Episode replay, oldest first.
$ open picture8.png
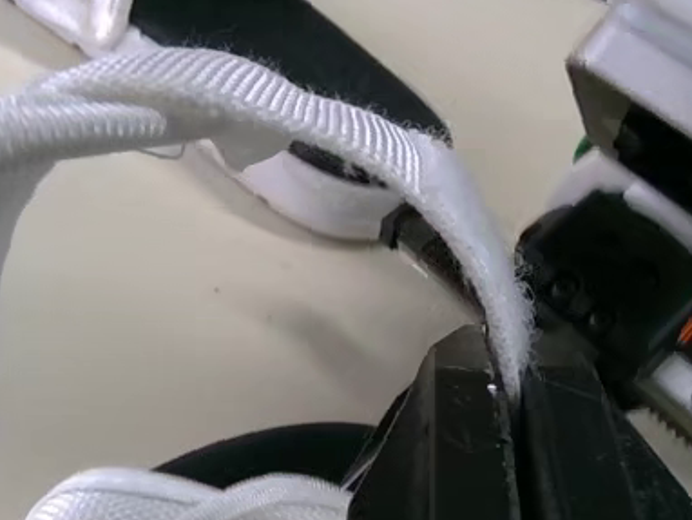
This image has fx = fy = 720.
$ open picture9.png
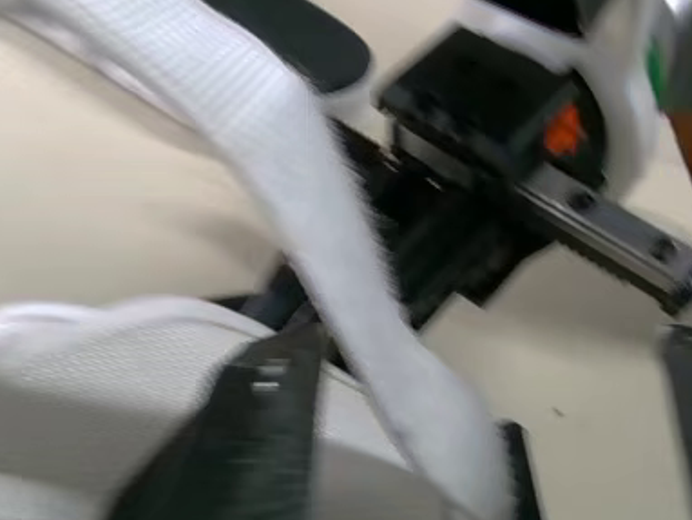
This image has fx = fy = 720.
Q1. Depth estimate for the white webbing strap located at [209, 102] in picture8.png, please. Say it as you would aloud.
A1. seven centimetres

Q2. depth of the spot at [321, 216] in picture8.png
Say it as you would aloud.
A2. twenty-four centimetres

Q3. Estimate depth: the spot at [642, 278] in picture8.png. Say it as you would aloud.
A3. fifteen centimetres

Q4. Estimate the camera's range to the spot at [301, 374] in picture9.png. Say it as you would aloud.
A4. eight centimetres

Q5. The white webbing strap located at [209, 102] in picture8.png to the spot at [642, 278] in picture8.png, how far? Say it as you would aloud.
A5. eleven centimetres

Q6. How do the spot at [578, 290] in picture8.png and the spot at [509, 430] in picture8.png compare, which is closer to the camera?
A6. the spot at [509, 430] in picture8.png

